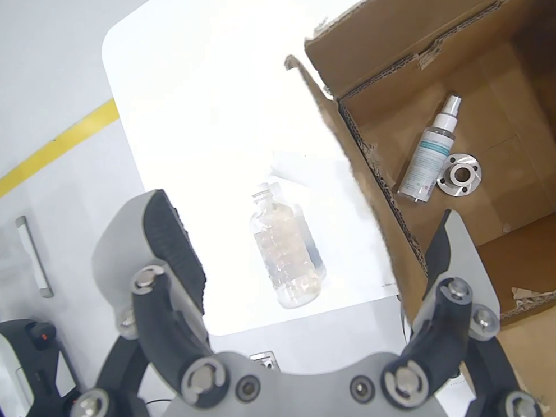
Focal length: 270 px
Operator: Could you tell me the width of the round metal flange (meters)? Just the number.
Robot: 0.047
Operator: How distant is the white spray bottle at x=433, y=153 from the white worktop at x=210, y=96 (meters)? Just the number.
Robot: 0.330
